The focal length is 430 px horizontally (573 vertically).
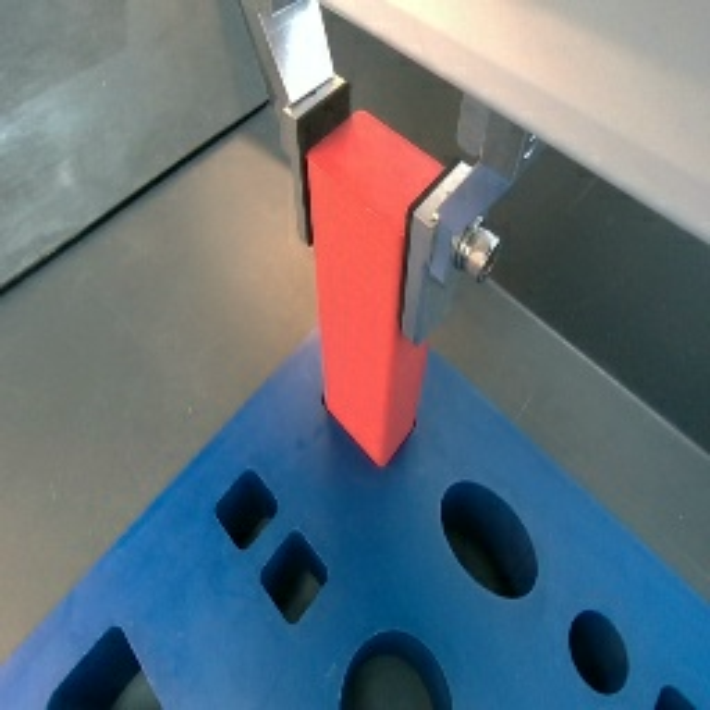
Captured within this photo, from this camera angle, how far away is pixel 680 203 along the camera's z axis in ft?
0.21

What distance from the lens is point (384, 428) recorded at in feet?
0.59

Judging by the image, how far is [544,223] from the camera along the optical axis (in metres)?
0.28

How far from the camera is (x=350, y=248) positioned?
134 millimetres

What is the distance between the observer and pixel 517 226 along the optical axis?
0.29m

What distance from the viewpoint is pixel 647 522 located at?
241 millimetres

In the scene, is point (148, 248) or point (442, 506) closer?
point (442, 506)

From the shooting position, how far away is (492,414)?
0.22 metres

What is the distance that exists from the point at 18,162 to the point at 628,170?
0.40 meters

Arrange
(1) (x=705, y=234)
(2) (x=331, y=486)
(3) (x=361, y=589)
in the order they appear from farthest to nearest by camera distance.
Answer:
1. (2) (x=331, y=486)
2. (3) (x=361, y=589)
3. (1) (x=705, y=234)

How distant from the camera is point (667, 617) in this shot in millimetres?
174

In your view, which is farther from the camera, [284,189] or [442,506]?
[284,189]

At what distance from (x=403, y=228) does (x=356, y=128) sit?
0.04m

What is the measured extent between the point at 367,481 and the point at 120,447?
163 millimetres

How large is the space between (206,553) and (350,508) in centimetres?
6.5

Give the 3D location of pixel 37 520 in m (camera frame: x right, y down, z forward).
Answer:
(-0.178, 0.071, 0.247)

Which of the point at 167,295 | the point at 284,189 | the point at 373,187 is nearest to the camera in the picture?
the point at 373,187

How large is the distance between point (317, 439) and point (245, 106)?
0.30 meters

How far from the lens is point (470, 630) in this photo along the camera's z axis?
0.17 metres

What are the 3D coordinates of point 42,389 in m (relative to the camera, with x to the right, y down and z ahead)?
(-0.203, 0.017, 0.286)

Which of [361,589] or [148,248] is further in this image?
[148,248]

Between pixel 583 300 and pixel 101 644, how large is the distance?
0.980 feet

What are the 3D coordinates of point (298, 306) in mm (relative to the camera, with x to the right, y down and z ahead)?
(-35, -26, 313)
